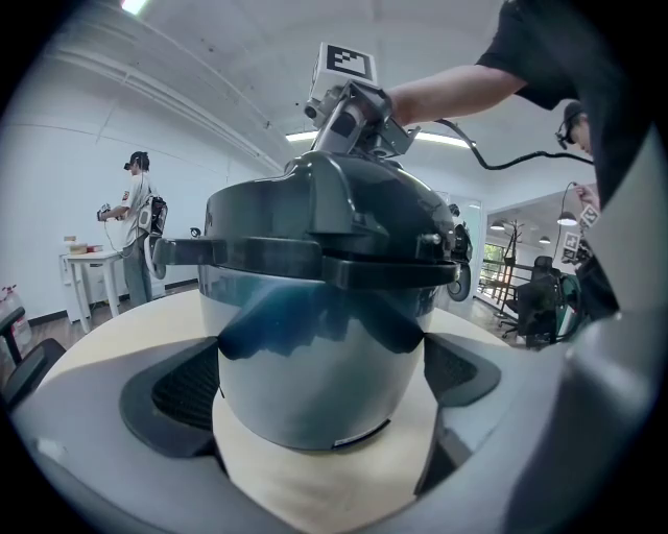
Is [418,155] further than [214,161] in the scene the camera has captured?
Yes

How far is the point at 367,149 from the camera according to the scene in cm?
18.5

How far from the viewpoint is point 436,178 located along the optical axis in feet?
9.893

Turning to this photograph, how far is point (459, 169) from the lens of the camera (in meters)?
2.802

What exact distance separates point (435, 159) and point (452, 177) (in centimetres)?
59.9

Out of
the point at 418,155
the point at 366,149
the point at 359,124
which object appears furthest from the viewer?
the point at 418,155

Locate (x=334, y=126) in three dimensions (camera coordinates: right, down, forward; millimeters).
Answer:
(4, -138, 126)

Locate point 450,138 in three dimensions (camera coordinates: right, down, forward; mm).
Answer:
(1987, -2124, 1802)

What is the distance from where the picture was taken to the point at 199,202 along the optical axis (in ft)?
7.272

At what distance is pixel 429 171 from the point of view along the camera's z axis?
3016 mm

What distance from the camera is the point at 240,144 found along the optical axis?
2.315 m

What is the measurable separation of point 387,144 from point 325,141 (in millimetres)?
94

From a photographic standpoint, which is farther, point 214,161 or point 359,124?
point 214,161

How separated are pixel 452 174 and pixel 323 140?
14.760 ft

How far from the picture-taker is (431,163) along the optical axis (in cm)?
295.2

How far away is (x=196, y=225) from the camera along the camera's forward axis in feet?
7.380

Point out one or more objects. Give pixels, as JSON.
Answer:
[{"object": "lid", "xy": [335, 208]}]

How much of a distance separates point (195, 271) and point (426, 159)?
5.438m
